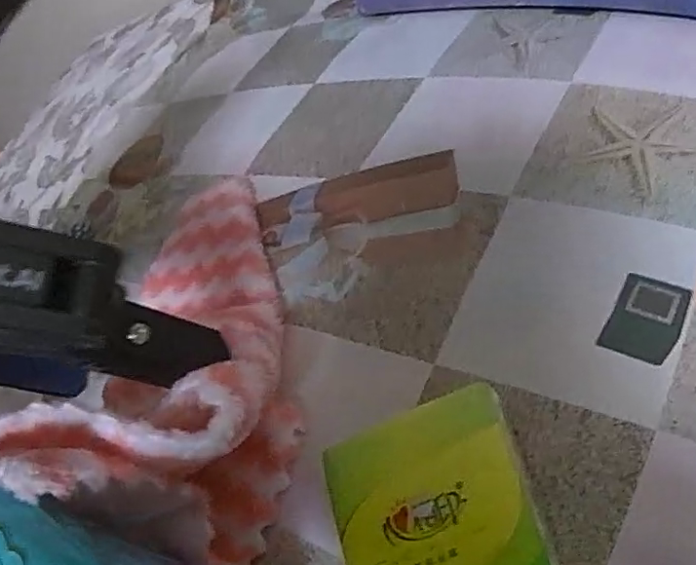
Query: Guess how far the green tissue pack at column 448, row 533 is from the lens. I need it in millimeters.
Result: 118 mm
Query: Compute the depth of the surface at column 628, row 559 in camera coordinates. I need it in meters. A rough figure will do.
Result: 0.12 m
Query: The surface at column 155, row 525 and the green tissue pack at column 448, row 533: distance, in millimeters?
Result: 78 mm
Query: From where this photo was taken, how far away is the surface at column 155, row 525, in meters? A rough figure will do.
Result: 0.14 m
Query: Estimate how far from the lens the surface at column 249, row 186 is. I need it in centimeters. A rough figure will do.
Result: 26 cm
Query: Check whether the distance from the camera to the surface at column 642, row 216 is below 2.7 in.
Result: No
